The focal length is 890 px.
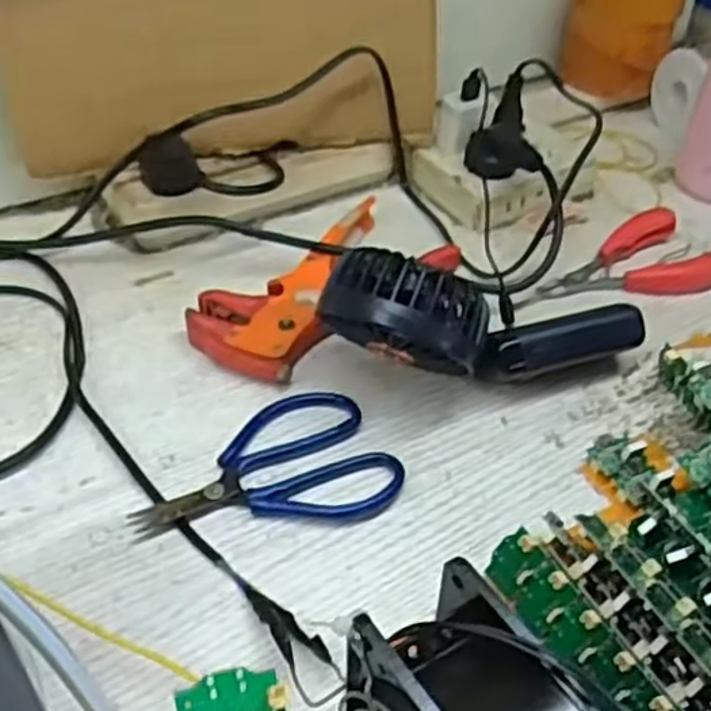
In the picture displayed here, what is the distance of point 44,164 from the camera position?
0.55m

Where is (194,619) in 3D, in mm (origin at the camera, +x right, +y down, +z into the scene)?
(-69, 113, 379)

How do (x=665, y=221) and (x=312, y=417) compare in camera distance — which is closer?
(x=312, y=417)

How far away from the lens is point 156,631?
14.75 inches

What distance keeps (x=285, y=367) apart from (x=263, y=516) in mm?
92

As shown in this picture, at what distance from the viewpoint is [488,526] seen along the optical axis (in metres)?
0.42

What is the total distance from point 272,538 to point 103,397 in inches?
5.02

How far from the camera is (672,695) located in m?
0.34

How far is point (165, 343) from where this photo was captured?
0.51m

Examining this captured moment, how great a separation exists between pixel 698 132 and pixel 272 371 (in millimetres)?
351

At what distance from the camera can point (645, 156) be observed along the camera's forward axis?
666 millimetres

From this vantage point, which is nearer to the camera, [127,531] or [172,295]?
[127,531]

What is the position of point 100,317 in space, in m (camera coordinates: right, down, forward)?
(-0.143, -0.020, 0.518)

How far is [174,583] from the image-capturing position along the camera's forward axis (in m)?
0.39

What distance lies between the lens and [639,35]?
26.44 inches

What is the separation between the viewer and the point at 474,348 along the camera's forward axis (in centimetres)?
44.6

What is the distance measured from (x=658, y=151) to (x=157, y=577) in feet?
1.59

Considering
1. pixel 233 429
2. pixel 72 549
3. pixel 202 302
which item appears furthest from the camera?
pixel 202 302

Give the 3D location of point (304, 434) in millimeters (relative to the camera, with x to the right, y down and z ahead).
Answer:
(-26, 40, 456)

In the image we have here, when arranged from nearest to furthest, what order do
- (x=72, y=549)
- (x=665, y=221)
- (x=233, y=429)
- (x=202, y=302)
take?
1. (x=72, y=549)
2. (x=233, y=429)
3. (x=202, y=302)
4. (x=665, y=221)

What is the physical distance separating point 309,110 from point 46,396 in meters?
0.24

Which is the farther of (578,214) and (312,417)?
(578,214)

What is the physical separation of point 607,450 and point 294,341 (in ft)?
0.58
